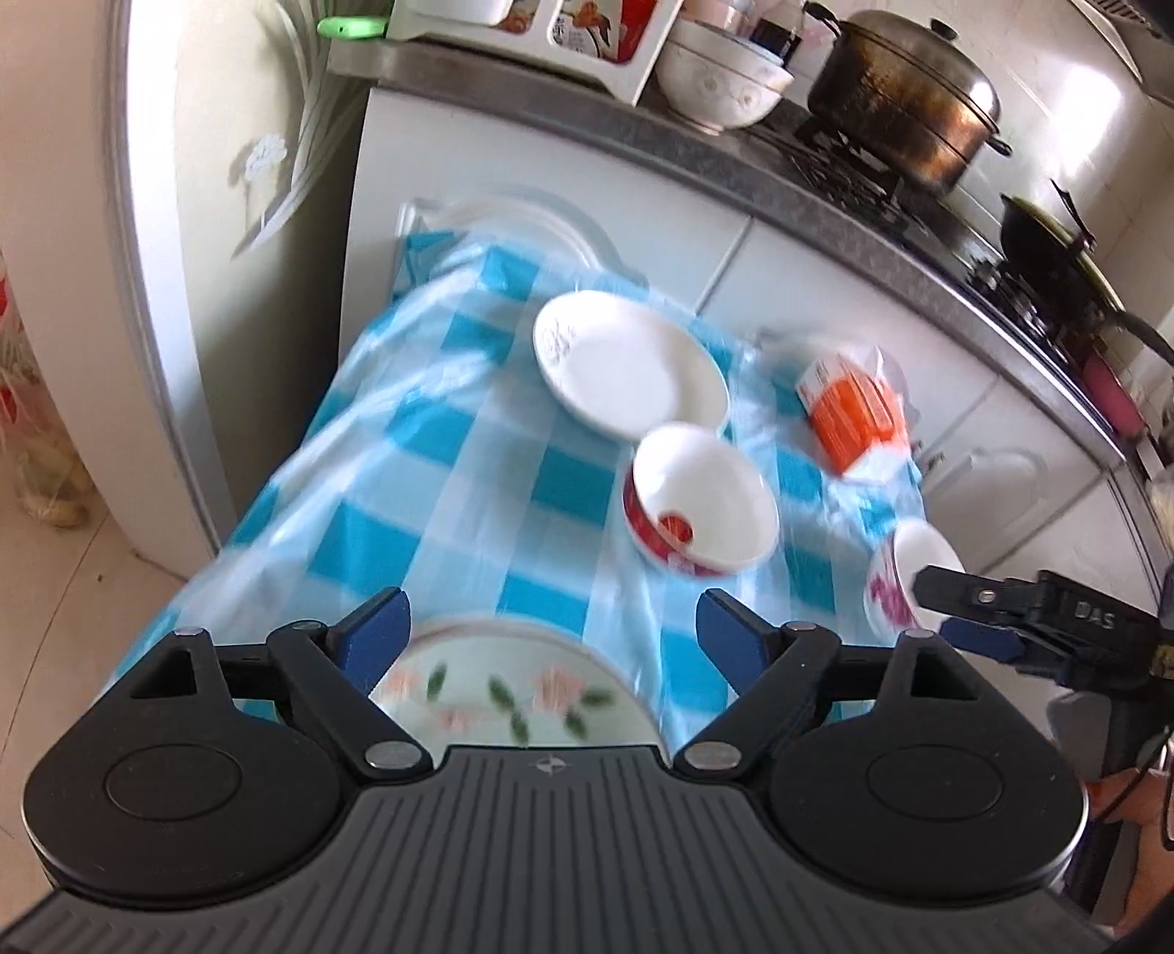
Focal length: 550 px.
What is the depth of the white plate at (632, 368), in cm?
45.8
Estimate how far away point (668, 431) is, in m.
0.37
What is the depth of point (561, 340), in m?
0.46
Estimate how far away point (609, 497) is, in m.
0.39
